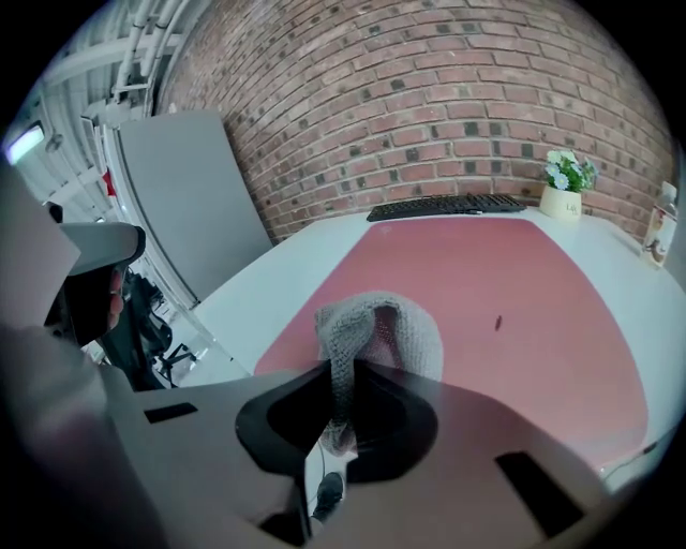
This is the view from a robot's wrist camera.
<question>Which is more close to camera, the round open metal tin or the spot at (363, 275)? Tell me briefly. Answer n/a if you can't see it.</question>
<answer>n/a</answer>
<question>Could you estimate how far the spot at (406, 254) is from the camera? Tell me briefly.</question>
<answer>Maybe 0.256 m.</answer>
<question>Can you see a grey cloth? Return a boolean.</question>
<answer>True</answer>
